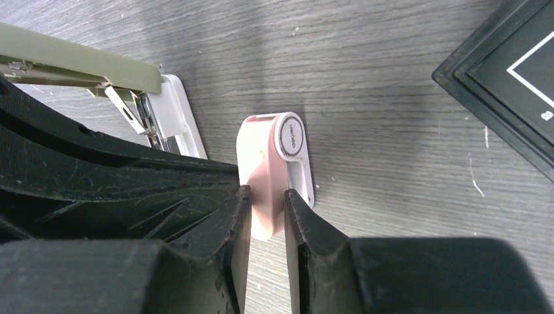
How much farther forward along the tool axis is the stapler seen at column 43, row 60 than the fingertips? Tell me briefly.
Looks like 43 millimeters.
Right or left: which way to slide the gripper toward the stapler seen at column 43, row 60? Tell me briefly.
Hmm, left.
